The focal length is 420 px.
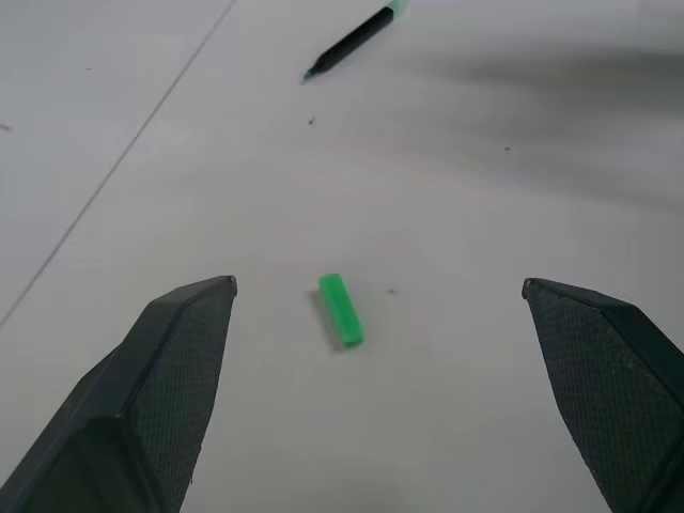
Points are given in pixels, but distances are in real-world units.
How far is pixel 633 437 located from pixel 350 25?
341mm

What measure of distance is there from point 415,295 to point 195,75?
0.231 meters

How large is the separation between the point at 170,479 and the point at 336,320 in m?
0.120

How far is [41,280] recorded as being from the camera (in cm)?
21.0

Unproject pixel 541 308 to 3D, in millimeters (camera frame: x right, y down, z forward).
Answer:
(46, 11, 96)

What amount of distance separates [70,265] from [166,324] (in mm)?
182

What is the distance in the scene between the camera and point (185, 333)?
0.240 feet

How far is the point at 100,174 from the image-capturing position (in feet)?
0.815

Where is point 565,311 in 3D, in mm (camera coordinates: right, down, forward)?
(46, 11, 86)

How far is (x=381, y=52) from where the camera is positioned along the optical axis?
12.12 inches

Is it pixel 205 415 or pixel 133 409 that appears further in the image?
pixel 205 415

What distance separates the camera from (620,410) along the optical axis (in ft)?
0.228

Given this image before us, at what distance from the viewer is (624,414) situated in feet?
0.225

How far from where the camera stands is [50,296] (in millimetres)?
205

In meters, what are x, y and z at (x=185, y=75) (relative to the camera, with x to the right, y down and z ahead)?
(-0.113, -0.133, 0.301)

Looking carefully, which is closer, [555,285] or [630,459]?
[630,459]

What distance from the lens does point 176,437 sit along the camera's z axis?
0.222 feet

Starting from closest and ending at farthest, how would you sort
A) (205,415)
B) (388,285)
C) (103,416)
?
(103,416)
(205,415)
(388,285)

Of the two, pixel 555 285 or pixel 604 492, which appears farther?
pixel 555 285

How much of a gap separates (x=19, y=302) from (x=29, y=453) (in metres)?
0.190

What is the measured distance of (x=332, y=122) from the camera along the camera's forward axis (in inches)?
10.45

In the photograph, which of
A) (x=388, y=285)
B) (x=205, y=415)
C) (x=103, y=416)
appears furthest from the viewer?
(x=388, y=285)

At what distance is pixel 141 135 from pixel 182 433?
9.72 inches
